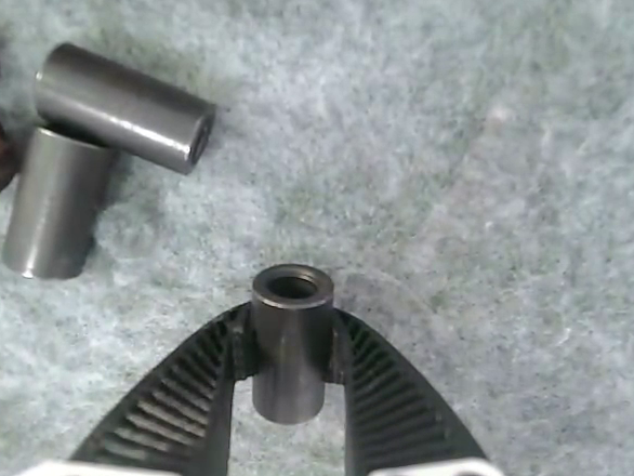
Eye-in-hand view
### Check if the spot at pixel (96,275) is closer to camera than the spot at pixel (412,451).
no

### How much more distant from the viewpoint is the spot at pixel (575,421) than the spot at pixel (367,414)? Roughly is fine. Tell me briefly.
Something like 5 centimeters.

### Where along the depth axis is the spot at pixel (159,347), counting from the camera? Roughly is fine. Tell me briefly.
Estimated at 14 centimeters.

### is the spot at pixel (128,201) closer than 20 centimeters to the camera
yes

### Length of the straight line joining the spot at pixel (575,421) and the spot at pixel (367,414)? Roughly is fine. Answer in a sentence.
I'd say 9 centimeters.

### Distance from camera to the spot at pixel (435,318): does it exceed 8 centimeters?
yes

